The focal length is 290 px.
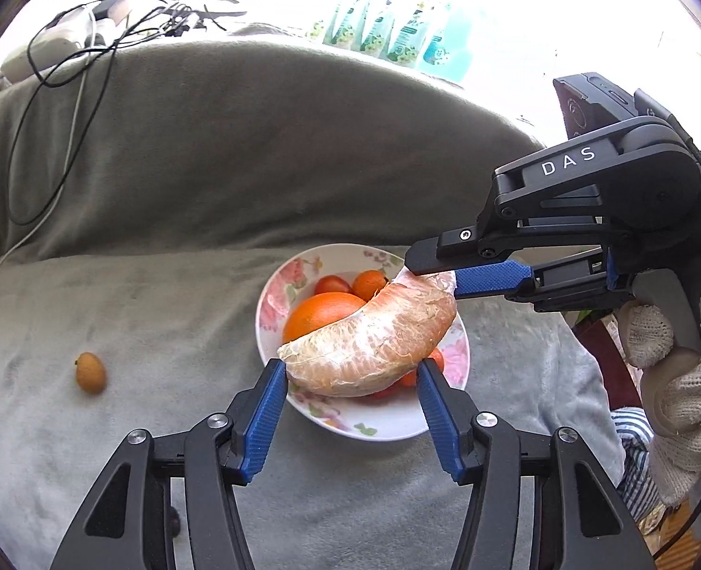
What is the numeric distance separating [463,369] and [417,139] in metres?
0.223

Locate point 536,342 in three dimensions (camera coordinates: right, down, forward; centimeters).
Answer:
(24.2, 7.4, 31.5)

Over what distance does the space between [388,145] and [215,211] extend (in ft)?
0.609

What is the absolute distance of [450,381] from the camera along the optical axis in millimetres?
217

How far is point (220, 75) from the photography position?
0.164 meters

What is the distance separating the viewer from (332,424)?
0.167 metres

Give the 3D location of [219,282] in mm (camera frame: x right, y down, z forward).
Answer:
(-117, -2, 240)

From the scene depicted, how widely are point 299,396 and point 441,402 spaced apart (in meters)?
0.115

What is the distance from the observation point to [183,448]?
60 mm

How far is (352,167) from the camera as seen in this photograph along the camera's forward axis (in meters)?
0.271

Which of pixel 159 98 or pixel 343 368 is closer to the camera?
pixel 343 368

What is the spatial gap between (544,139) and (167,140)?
0.477 m

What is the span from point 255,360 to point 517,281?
0.611 ft

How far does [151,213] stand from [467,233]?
28.2cm

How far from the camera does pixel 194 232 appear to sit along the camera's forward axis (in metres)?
0.275

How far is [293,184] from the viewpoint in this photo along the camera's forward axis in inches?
10.63

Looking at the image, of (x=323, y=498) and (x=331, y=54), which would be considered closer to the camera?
(x=323, y=498)

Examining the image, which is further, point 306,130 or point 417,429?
point 306,130

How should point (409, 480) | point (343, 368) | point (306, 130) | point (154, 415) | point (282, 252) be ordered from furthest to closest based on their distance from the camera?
1. point (282, 252)
2. point (306, 130)
3. point (409, 480)
4. point (154, 415)
5. point (343, 368)

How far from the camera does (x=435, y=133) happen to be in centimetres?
26.0

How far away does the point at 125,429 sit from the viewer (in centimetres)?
13.8

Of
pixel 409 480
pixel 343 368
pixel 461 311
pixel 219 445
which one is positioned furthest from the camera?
pixel 461 311

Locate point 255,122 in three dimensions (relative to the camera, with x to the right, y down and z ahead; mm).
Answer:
(-80, -137, 208)
